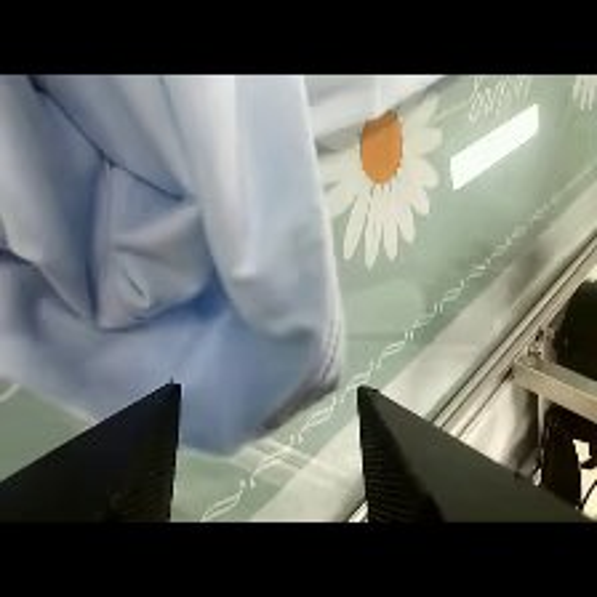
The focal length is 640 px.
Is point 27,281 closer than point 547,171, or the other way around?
point 27,281

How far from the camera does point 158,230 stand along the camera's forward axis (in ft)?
0.75

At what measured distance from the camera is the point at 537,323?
484 mm

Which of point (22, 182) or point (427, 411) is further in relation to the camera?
point (427, 411)

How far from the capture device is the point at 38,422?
0.21m

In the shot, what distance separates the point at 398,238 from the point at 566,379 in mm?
203

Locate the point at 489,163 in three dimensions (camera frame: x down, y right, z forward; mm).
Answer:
(-91, 133, 403)

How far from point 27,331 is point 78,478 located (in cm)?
13.6

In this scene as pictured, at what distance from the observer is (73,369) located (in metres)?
0.21

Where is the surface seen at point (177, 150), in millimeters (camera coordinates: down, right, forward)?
(-57, -36, 229)

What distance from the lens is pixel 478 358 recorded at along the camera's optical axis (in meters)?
0.44

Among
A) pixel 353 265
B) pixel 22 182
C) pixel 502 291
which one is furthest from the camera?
pixel 502 291

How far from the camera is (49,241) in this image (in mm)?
202

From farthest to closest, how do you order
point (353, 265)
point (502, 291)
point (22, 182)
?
point (502, 291)
point (353, 265)
point (22, 182)

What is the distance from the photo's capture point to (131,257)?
0.733ft

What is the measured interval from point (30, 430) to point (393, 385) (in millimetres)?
217

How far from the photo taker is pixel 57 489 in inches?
2.98

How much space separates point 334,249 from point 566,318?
29.4cm

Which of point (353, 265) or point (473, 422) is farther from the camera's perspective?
point (473, 422)

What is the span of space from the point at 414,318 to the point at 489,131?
12.8 cm

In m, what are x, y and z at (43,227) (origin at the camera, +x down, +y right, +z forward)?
(-0.025, -0.073, 0.200)

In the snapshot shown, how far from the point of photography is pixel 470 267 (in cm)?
41.0

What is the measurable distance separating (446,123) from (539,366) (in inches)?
8.28
